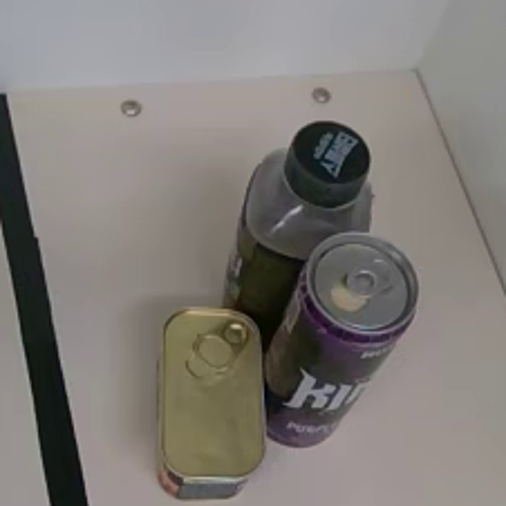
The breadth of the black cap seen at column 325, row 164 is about 1.5in.
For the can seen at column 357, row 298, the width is 2.0in.
